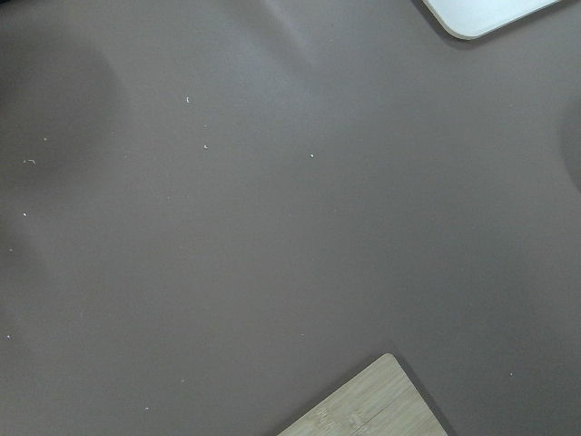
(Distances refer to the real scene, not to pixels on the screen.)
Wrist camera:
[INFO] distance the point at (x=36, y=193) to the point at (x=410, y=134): 39.7 cm
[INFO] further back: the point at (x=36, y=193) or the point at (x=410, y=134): The point at (x=410, y=134)
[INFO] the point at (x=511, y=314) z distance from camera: 43.5 cm
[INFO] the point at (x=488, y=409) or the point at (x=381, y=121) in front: The point at (x=488, y=409)
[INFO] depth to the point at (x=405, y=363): 40.4 cm
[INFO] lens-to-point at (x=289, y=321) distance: 40.0 cm
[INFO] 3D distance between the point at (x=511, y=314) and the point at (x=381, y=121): 25.0 cm
